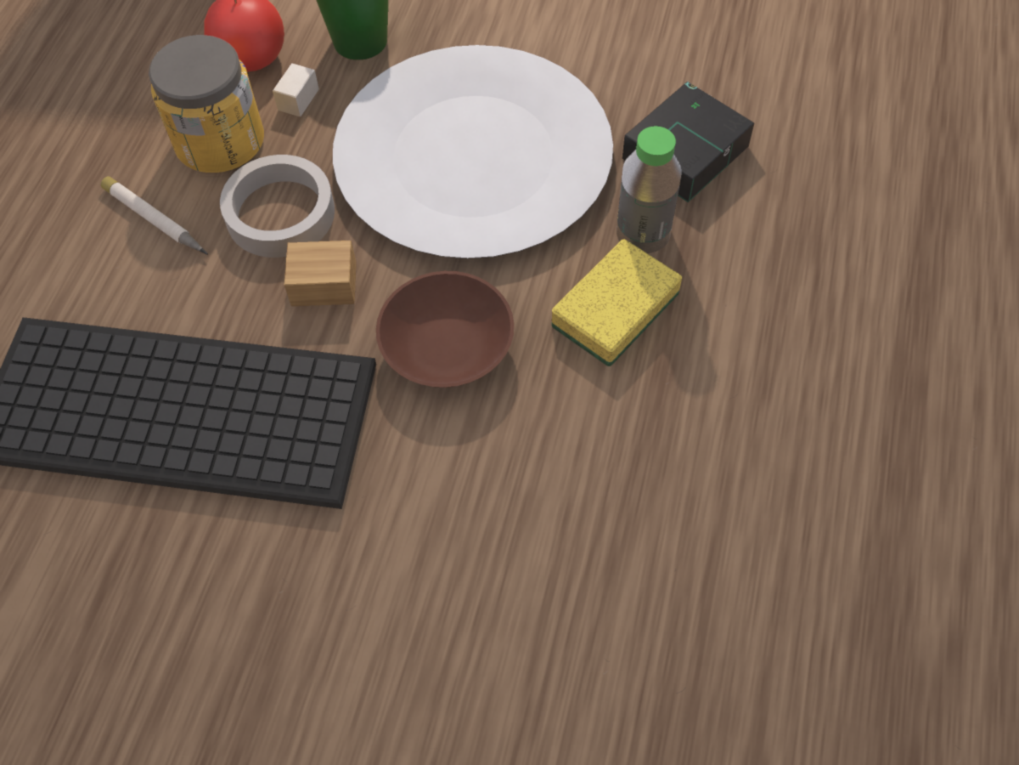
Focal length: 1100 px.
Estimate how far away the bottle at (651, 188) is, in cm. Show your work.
Actual size ≈ 4.6 cm
Edge pixels: (621, 184), (677, 193)
Apparent size = √((677 - 621)² + (193 - 184)²) = 57 px
Depth = focal length × actual size / apparent size = 1100 × 4.6 / 57 = 88.8 cm
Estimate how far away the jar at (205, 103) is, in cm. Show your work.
Actual size ≈ 11.9 cm
Edge pixels: (185, 36), (225, 171)
Apparent size = √((225 - 185)² + (171 - 36)²) = 141 px
Depth = focal length × actual size / apparent size = 1100 × 11.9 / 141 = 92.8 cm
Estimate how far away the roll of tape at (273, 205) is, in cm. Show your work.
Actual size ≈ 9.6 cm
Edge pixels: (227, 227), (328, 181)
Apparent size = √((328 - 227)² + (227 - 181)²) = 111 px
Depth = focal length × actual size / apparent size = 1100 × 9.6 / 111 = 95.1 cm
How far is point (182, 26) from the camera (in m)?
1.11
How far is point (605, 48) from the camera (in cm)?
108.4
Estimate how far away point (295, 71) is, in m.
1.04
